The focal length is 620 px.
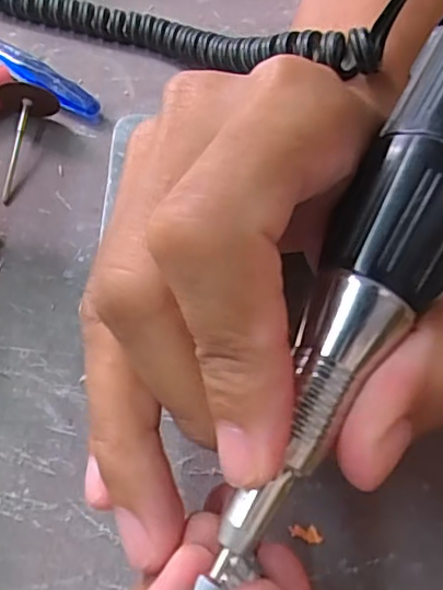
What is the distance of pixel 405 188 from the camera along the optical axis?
0.121 meters

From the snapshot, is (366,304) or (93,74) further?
(93,74)

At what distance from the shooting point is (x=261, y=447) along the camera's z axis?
106 mm

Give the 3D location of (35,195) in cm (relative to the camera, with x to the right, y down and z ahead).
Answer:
(-7.2, -3.9, 23.0)

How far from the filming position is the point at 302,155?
111 millimetres

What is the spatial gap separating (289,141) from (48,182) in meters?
0.149

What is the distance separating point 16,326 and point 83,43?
14.8 centimetres

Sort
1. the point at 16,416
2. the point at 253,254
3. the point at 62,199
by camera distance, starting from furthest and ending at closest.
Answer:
the point at 62,199 → the point at 16,416 → the point at 253,254

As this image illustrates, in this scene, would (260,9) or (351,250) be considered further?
(260,9)

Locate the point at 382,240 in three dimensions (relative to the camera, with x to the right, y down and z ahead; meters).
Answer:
(0.030, -0.011, 0.119)

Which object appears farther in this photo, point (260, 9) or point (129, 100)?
point (260, 9)

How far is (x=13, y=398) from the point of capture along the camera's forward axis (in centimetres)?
19.1

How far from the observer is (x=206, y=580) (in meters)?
0.111

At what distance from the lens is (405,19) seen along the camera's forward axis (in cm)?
18.3

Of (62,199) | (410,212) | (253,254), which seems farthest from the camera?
(62,199)

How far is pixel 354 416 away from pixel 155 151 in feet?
0.211

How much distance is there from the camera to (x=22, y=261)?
0.215 m

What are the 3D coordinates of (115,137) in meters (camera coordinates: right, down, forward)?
(-0.043, -0.064, 0.243)

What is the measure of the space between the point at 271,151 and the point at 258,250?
0.064 feet

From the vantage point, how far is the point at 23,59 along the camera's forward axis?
0.832ft

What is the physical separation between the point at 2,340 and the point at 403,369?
0.435 feet

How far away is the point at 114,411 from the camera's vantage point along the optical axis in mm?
124

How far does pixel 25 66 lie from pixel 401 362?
0.682 ft
